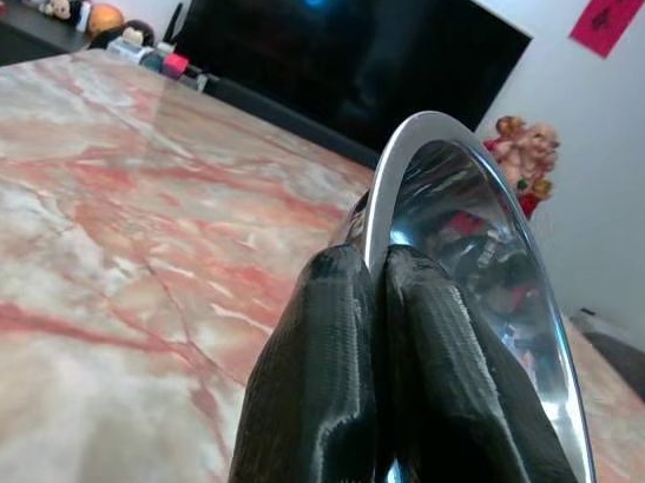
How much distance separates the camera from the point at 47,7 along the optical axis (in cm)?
140.1

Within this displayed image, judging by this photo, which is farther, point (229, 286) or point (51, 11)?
point (51, 11)

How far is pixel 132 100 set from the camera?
683 millimetres

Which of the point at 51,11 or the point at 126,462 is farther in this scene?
the point at 51,11

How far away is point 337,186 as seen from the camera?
0.76 m

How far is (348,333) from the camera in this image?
2.57 inches

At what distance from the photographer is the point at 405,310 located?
2.85 inches

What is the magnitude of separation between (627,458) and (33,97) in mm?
711

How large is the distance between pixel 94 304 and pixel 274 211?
10.96 inches

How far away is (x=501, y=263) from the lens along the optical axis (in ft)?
0.67

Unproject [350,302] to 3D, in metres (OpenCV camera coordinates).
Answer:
(0.004, 0.009, 0.072)

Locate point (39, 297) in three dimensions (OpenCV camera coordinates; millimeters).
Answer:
(-162, 32, 276)

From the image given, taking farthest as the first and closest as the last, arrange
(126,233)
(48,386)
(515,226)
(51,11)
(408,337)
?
(51,11) > (126,233) > (48,386) > (515,226) > (408,337)

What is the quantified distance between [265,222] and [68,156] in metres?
0.20

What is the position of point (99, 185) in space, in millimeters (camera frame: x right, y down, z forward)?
(-195, -49, 419)

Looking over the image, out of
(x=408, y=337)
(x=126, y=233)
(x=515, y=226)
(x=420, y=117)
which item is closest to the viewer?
(x=408, y=337)

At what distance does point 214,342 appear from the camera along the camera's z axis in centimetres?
30.8

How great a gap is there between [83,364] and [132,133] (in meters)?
0.38

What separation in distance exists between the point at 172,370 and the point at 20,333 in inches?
3.11

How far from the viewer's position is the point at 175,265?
363 mm

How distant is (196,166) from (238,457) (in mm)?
531

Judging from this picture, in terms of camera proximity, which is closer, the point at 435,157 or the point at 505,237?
the point at 435,157

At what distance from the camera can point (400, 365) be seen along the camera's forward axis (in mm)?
70
